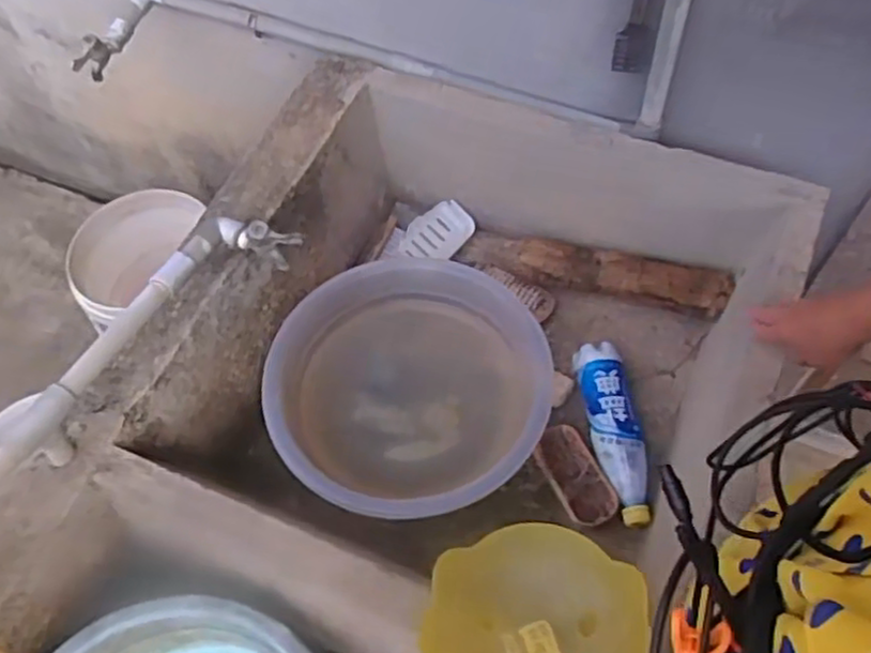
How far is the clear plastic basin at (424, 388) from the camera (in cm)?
98.3
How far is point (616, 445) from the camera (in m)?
0.922
